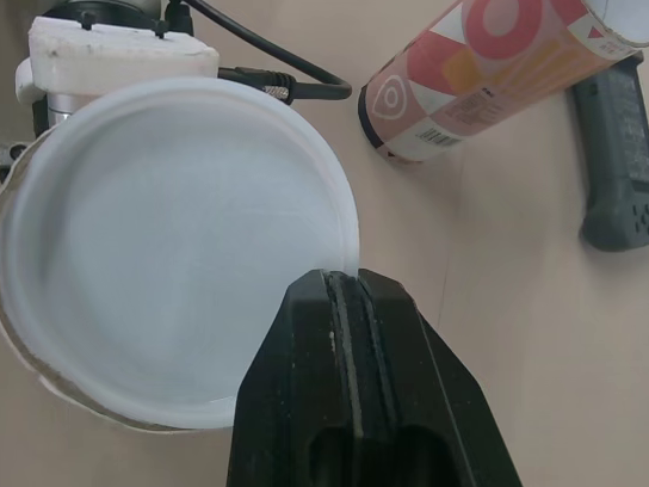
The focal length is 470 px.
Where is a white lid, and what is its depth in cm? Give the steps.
Pixel: (165, 219)
Edge pixels: (61, 373), (284, 105)
Size in pixels = √((284 − 61)² + (373 − 105)²) = 349 px
True size ≈ 7.1 cm
Depth = focal length × true size ÷ size in pixels = 470 × 7.1 ÷ 349 = 9.6 cm
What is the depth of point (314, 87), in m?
0.20
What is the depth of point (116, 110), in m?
0.09
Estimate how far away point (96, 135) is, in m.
0.10
